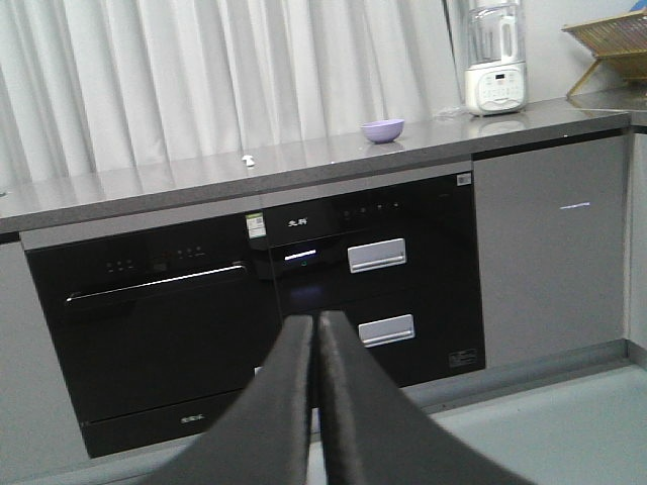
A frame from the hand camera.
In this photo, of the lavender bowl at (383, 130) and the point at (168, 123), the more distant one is the point at (168, 123).
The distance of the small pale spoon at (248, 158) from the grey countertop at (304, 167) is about 29 centimetres.
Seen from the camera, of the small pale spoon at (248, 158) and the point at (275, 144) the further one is the point at (275, 144).
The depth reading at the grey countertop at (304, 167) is 129 centimetres.
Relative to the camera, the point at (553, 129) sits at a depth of 136 centimetres.
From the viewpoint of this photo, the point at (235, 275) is 131 centimetres away.
